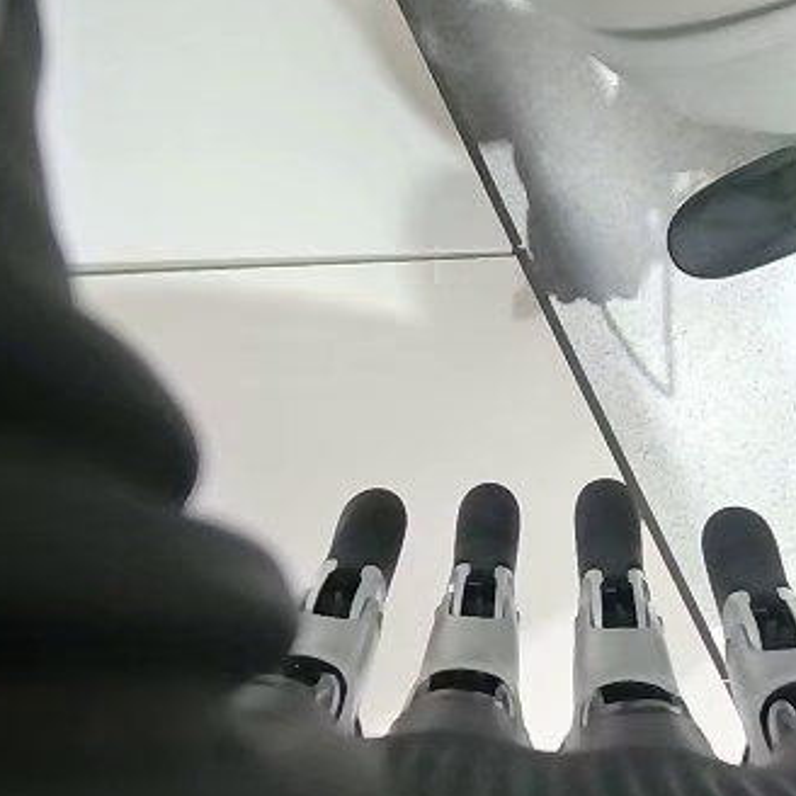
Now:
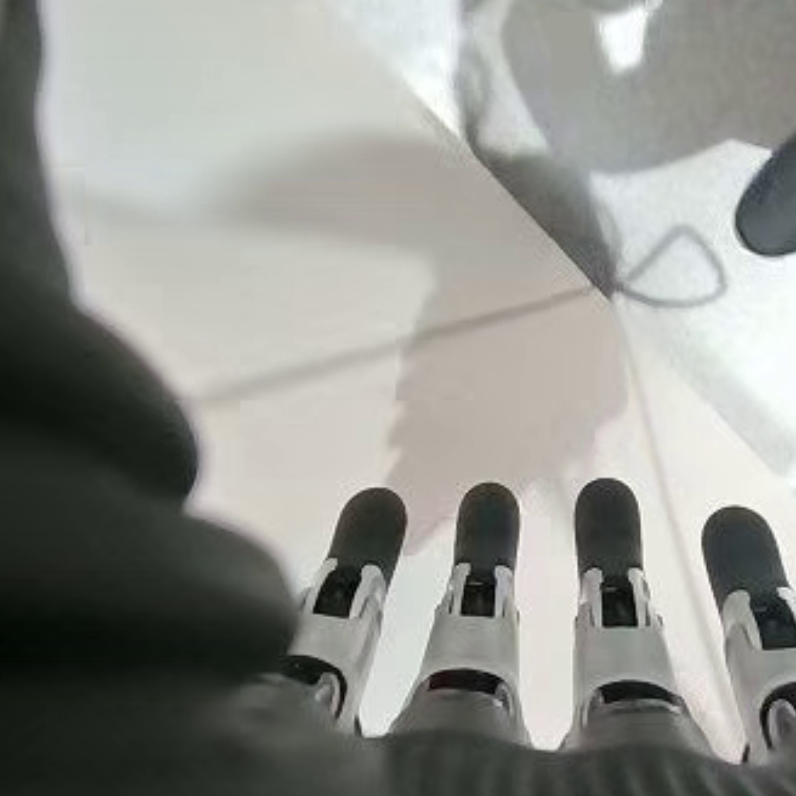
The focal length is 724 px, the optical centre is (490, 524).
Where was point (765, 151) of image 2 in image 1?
[704, 181]
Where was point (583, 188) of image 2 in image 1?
[542, 154]
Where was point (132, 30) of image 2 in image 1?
out of view
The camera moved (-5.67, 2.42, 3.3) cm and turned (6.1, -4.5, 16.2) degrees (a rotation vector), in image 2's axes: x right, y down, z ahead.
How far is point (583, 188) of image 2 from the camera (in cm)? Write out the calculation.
Match in image 1: (542, 154)
Lens distortion: small
Without the rotation = (542, 154) rotated by (-6.1, 4.5, -16.2) degrees = (504, 237)
Shift in x = 504 - 583 = -79 px
Pixels from centre = 504 - 490 = 14 px
Depth = (focal length × move right - pixels from centre × move ahead) / shift = (724 × (-5.67) - 14 × 3.3) / (-79) = (-4105.08 - 46.2) / (-79) = -4151.28 / (-79) = 52.5 cm
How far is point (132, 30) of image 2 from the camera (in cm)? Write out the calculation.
Match in image 1: out of view, so can't triangulate
Depth ≈ 24.2 cm
